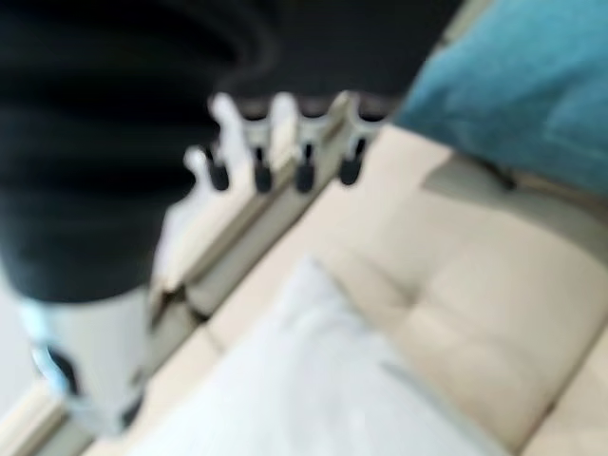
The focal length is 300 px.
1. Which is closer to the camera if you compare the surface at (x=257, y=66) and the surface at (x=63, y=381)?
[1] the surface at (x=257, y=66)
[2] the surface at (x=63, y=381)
[1] the surface at (x=257, y=66)
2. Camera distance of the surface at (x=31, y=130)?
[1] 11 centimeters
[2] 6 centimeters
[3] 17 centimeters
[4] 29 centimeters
[2] 6 centimeters
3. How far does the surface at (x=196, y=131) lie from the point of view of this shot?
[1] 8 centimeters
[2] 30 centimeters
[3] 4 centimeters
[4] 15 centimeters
[1] 8 centimeters
